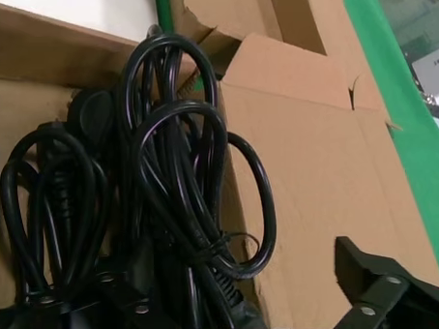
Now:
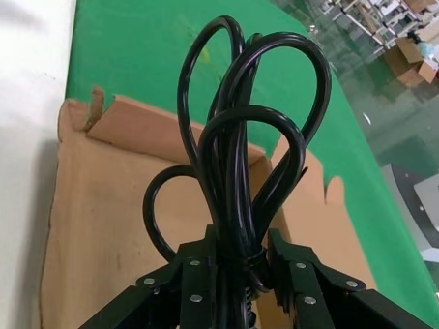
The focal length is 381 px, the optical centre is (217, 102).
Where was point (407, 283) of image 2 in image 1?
[388, 60]
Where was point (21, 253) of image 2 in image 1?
out of view
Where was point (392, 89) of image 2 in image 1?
out of view
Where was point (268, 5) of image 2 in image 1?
out of view
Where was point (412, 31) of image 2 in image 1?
out of view
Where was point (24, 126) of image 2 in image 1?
out of view
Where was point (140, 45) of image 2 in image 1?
out of view
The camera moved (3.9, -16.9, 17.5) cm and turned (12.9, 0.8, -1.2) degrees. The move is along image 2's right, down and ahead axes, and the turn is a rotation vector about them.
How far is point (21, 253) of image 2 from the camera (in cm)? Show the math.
Match in image 1: out of view, so can't triangulate
Estimated depth ≈ 24.2 cm
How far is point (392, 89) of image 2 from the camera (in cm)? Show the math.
Match in image 1: out of view, so can't triangulate
Estimated depth ≈ 443.4 cm
